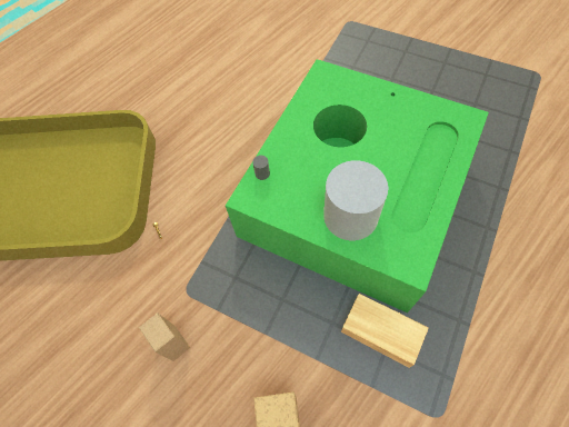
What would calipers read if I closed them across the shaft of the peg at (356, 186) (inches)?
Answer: around 1.9 inches
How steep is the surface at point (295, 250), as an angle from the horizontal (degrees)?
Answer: around 90°
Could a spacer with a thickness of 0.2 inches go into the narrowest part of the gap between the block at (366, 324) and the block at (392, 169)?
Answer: yes
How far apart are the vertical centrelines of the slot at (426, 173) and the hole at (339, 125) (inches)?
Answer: around 3.8 inches
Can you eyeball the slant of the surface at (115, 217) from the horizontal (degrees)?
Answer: around 0°
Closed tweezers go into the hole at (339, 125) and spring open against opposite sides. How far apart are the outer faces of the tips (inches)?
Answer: around 2.1 inches
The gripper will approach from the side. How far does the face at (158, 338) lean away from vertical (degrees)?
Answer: around 89°
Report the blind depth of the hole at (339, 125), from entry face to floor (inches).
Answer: around 2.1 inches
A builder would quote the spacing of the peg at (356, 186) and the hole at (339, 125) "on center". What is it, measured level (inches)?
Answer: around 4.0 inches
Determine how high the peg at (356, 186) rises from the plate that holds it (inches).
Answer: around 2.0 inches
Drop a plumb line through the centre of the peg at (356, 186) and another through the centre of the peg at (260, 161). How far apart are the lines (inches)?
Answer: around 3.6 inches
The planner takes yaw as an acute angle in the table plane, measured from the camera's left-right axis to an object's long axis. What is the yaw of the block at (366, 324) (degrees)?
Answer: around 29°
